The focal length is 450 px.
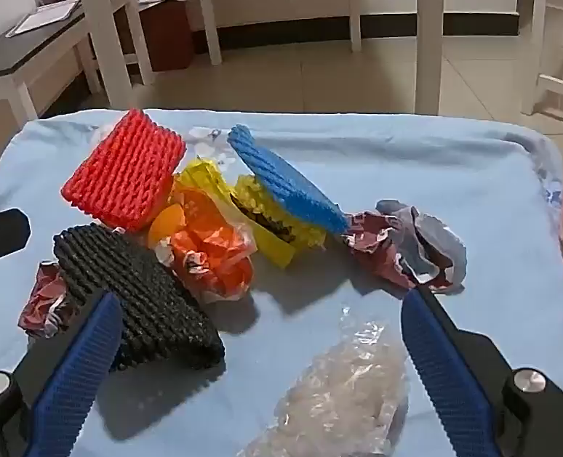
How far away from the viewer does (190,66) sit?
1779 mm

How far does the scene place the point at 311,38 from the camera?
5.985 feet

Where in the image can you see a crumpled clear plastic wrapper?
(329,418)

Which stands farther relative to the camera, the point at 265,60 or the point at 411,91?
the point at 265,60

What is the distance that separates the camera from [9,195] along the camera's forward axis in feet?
1.204

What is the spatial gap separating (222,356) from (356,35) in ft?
5.694

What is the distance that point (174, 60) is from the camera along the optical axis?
175.3 centimetres

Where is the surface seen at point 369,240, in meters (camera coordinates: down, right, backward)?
(0.008, 0.051, -0.256)

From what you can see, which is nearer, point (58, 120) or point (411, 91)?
point (58, 120)

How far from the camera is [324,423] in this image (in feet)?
0.518

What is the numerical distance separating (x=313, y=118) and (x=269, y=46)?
1625mm

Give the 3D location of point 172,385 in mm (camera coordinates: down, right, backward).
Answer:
(85, -56, -223)

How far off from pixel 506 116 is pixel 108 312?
1.443 meters

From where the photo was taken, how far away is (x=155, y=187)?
30.8cm

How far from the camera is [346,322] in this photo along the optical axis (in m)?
0.244

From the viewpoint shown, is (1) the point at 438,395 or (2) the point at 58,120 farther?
(2) the point at 58,120

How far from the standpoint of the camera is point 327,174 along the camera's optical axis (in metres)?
0.347

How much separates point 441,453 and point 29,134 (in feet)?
1.578
